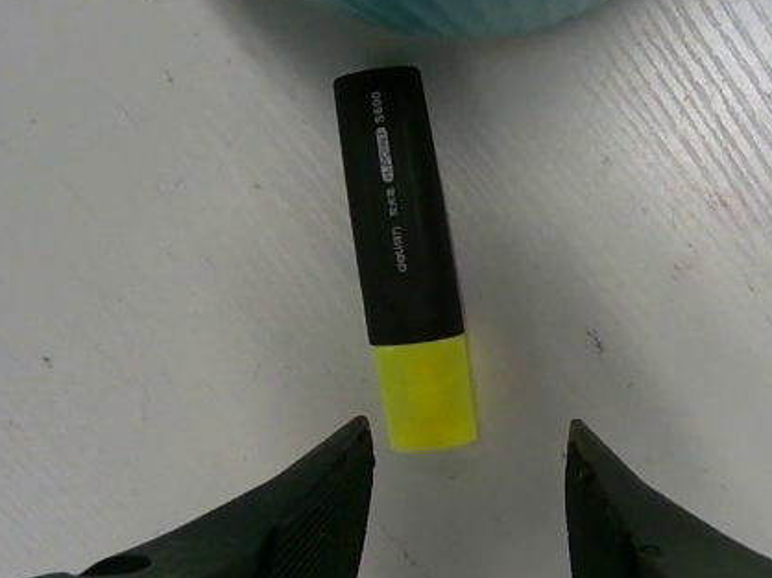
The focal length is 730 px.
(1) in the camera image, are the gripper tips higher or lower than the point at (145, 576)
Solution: higher
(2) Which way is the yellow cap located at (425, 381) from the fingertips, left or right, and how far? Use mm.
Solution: 14 millimeters left
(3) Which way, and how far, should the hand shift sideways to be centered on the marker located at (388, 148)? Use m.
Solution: 0.023 meters left
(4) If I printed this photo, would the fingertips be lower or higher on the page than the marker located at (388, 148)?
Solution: lower
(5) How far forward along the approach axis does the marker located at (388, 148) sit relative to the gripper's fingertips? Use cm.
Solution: 8.2 centimeters
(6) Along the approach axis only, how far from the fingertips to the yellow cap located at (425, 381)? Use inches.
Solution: 1.6 inches
